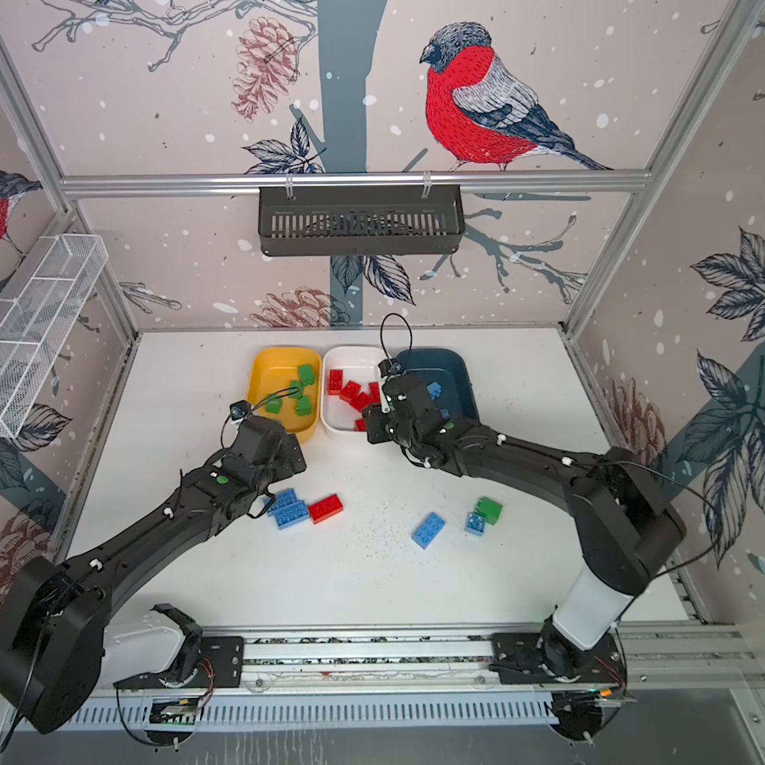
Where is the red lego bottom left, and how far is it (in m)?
(330, 506), 0.908 m
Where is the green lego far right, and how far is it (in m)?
(491, 510), 0.889 m
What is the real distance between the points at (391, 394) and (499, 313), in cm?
67.7
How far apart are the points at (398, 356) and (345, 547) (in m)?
0.450
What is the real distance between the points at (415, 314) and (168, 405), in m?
0.674
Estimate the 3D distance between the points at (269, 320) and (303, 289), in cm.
13.9
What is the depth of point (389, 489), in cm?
94.4
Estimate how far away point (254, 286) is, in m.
1.182
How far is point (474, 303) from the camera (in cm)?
123.1
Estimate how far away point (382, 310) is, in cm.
123.9
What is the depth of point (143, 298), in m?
1.198
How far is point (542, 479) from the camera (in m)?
0.533
